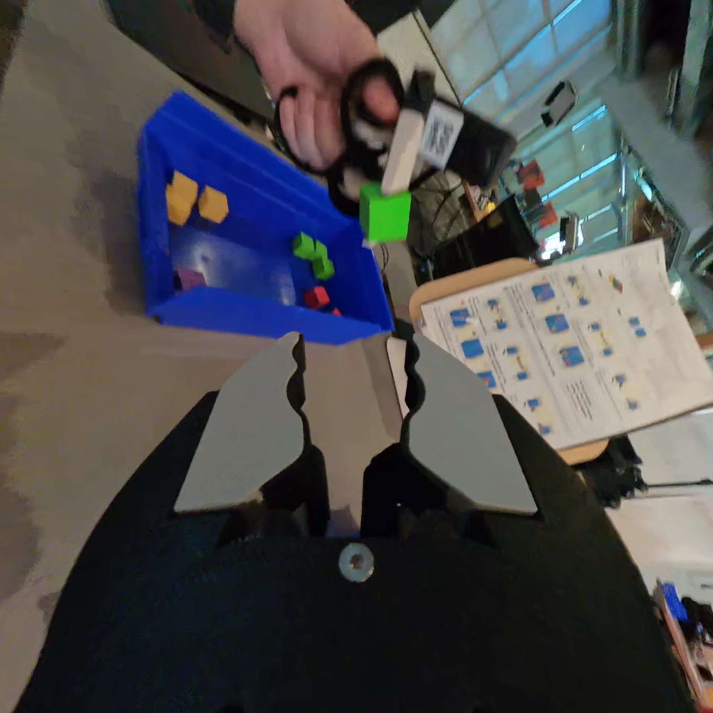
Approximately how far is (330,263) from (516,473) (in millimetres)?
487

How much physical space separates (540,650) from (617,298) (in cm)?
64.0

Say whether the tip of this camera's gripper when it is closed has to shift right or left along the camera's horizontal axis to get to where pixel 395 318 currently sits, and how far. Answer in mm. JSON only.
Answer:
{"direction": "right", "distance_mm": 89}

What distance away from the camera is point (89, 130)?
0.312 metres

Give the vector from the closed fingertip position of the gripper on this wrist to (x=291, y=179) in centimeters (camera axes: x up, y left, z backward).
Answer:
(22.8, 8.7, -25.5)

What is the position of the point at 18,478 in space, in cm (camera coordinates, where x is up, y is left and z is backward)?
(-8.1, 22.5, -20.0)

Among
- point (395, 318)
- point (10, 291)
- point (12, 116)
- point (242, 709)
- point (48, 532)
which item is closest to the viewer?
point (242, 709)

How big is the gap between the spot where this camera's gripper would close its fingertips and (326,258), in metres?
0.400

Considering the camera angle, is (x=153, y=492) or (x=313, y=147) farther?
(x=313, y=147)

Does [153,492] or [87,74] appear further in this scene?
[87,74]

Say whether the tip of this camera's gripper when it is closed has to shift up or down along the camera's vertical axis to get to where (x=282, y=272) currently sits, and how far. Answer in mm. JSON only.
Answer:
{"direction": "up", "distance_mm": 118}

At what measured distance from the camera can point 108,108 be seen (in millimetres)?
336

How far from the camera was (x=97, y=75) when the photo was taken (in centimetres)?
33.9

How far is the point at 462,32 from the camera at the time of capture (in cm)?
416.4

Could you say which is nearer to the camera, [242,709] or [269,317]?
[242,709]

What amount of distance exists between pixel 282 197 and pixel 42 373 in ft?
1.093

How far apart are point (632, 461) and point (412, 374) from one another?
2.178 m

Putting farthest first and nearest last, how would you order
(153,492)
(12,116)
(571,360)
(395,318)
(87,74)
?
(395,318) → (571,360) → (87,74) → (12,116) → (153,492)

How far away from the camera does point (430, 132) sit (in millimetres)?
265

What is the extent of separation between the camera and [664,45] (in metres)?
3.833

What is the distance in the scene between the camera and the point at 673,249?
14.832 feet

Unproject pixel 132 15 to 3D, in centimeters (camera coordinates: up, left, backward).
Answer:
(48.2, 31.6, -42.2)

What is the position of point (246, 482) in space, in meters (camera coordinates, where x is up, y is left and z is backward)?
(-0.028, 0.024, -0.067)

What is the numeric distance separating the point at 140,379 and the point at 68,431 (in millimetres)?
62

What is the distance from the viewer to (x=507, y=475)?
69 mm

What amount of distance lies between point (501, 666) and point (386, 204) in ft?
0.609

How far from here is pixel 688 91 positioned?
334.4 centimetres
